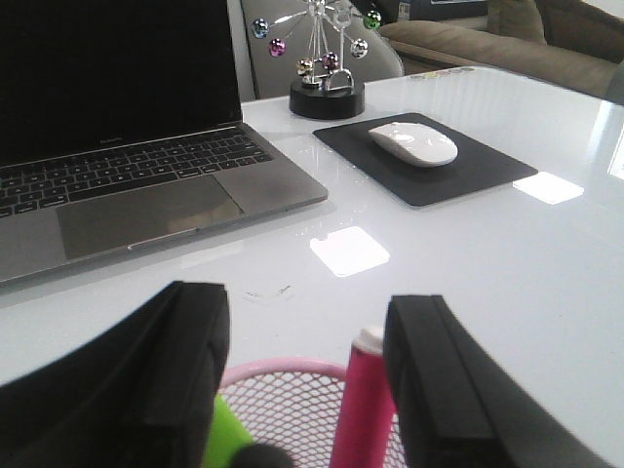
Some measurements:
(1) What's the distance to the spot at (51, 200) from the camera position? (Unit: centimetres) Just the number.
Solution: 41.8
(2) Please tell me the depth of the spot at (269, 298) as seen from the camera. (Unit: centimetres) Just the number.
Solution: 33.0
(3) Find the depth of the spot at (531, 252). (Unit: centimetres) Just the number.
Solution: 38.2
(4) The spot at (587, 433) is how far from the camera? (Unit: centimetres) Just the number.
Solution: 24.9
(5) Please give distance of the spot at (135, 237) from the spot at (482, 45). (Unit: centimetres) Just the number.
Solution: 122.3
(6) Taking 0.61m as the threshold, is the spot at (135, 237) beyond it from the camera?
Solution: No.
